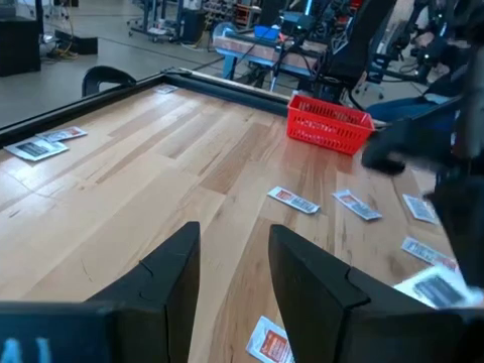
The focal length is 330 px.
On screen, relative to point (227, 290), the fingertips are higher.
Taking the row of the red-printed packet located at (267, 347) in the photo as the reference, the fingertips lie above it.
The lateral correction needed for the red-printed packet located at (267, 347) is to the right.
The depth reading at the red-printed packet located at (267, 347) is 238 millimetres.
